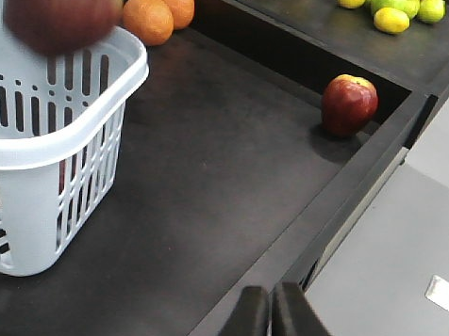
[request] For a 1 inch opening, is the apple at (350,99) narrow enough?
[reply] No
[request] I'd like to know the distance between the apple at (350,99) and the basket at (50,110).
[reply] 14.6 inches
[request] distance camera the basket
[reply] 18.9 inches
